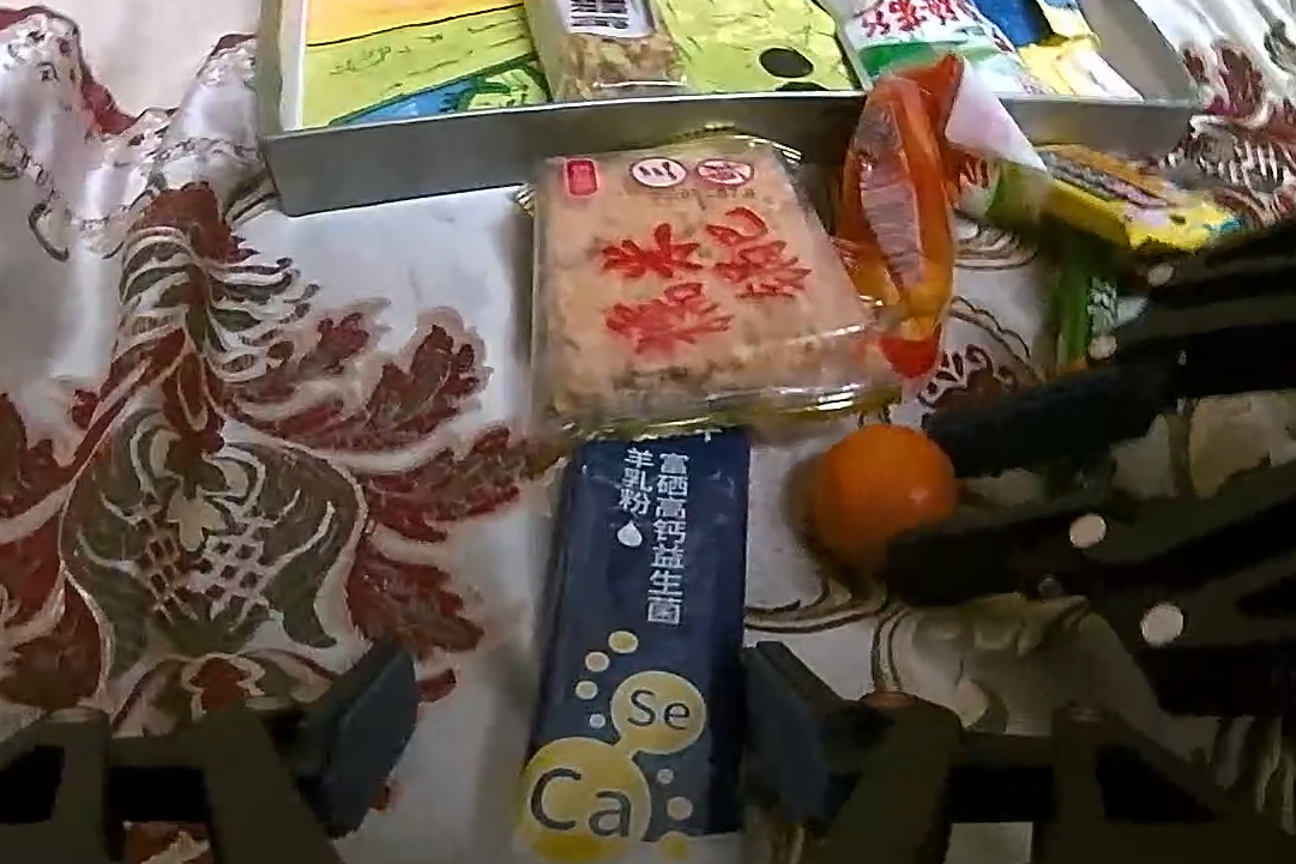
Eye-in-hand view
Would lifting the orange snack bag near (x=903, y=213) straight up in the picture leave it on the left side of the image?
No
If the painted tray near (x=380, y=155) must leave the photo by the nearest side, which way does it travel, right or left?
Left
